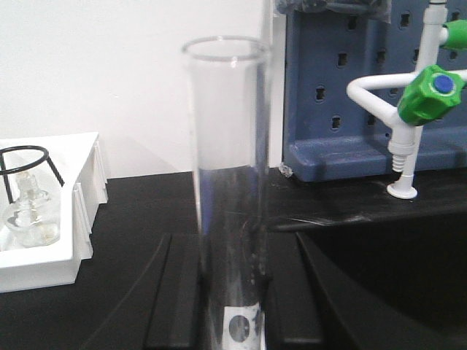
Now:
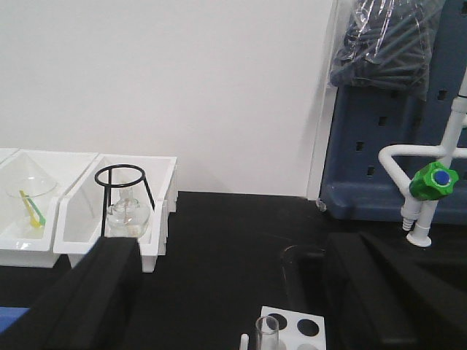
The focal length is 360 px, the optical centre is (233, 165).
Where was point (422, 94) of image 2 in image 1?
[385, 14]
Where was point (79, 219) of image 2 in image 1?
out of view
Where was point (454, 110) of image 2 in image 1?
[427, 23]
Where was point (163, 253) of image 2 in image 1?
[89, 256]
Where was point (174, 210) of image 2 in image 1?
[104, 201]
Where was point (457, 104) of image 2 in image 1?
[430, 15]
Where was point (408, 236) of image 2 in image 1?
[390, 189]
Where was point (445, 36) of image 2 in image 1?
out of view
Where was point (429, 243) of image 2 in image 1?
[415, 194]
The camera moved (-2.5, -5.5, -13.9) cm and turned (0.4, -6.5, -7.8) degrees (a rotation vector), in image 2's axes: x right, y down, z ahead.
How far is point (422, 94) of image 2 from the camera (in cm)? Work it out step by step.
Match in image 1: (385, 14)
Lens distortion: small
Without the rotation = (385, 14) rotated by (-0.4, 6.5, 7.8) degrees = (456, 34)
Parallax in y = 34 − 94 = -60 px
Pixels from centre = 34 − 165 = -131 px
Depth = (focal length × move down − pixels from centre × move ahead) / parallax = (360 × (-5.5) − (-131) × (-13.9)) / (-60) = (-1980 − 1820.9) / (-60) = -3800.9 / (-60) = 63.3 cm
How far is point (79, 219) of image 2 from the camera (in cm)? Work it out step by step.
Match in image 1: out of view, so can't triangulate
Depth by eye ≈ 58.7 cm
